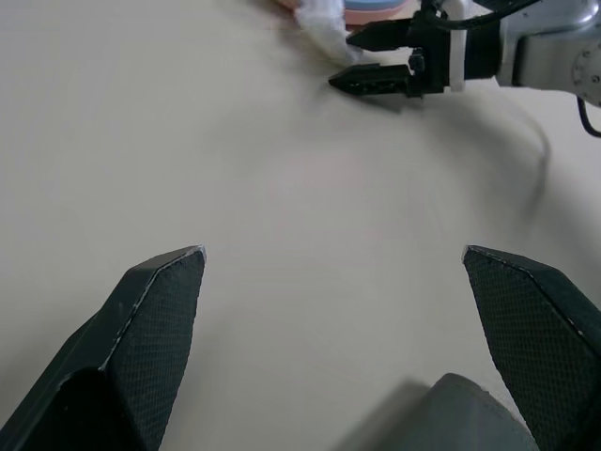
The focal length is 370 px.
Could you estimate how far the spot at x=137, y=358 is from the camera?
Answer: 6.3 centimeters.
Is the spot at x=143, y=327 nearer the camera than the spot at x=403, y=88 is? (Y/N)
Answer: Y.
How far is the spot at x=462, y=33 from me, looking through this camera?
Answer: 28.0 centimeters.
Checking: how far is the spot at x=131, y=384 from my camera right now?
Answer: 6.1 centimeters.
